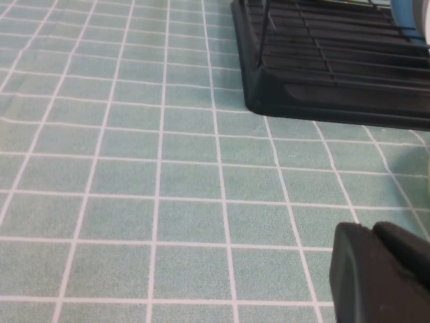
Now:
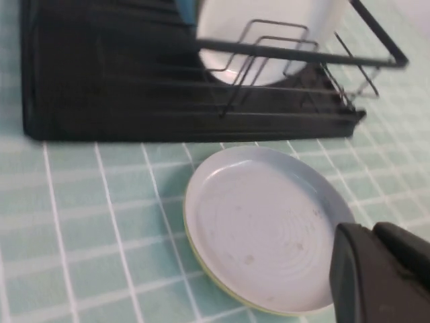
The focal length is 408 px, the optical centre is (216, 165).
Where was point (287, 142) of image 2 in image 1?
out of view
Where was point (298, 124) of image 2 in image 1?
out of view
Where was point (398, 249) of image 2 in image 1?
on the gripper
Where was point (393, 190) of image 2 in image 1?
out of view
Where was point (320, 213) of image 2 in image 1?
out of view
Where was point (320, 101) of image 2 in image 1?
out of view
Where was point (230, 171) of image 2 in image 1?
out of view
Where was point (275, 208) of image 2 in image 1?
out of view
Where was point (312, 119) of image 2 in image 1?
out of view
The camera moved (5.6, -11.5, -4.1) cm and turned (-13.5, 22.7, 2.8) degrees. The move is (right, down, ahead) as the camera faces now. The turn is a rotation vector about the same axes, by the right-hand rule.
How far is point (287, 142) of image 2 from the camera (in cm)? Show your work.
Match in image 1: out of view, so can't triangulate
Estimated depth: about 52.9 cm
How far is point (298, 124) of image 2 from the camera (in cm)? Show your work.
Match in image 1: out of view, so can't triangulate
Estimated depth: about 52.9 cm
